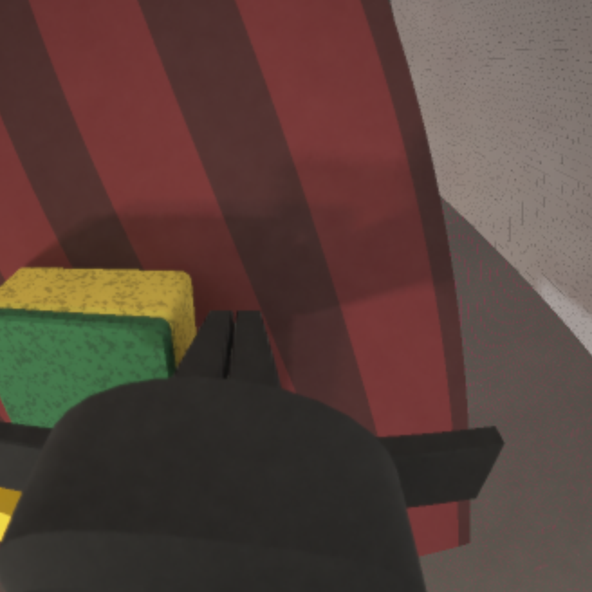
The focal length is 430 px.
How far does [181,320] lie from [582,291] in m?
0.428

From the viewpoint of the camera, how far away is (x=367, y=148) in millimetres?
113

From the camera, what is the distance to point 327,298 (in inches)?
5.34

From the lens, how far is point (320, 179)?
0.384 feet

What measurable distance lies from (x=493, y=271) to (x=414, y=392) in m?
1.111

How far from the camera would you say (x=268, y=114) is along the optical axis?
10.8 centimetres

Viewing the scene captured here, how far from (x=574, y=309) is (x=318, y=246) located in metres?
0.412

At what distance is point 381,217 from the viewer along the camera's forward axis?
0.402 ft

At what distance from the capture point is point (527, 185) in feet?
1.530

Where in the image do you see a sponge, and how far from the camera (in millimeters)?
[80,334], 102 millimeters

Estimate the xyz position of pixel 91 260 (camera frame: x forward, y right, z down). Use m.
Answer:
(0.128, -0.066, -0.011)

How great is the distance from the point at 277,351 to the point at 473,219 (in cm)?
65.0

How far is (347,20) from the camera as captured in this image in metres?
0.096

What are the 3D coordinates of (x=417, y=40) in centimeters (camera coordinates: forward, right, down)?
(72.0, 24.3, -49.3)

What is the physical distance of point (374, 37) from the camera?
0.320 feet
